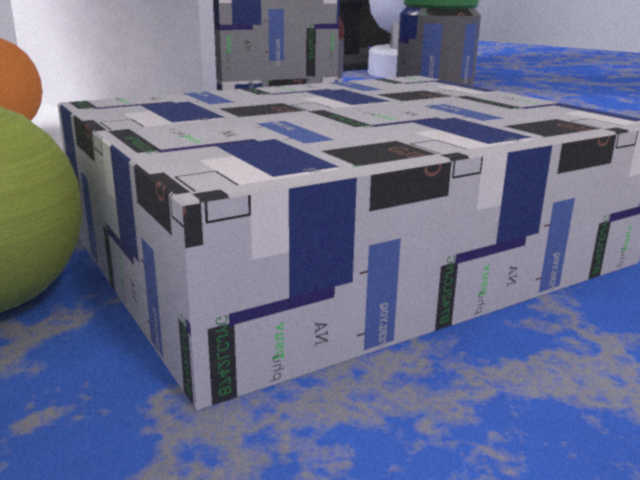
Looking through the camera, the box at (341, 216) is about eighteen centimetres away.
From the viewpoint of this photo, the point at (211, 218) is fifteen centimetres away.
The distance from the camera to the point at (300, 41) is forty-one centimetres.
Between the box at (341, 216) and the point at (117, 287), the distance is ten centimetres.
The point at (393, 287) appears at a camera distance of twenty centimetres.
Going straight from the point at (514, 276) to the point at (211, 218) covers twelve centimetres.
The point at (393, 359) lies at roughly twenty centimetres from the camera.
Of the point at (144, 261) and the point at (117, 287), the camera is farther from the point at (117, 287).
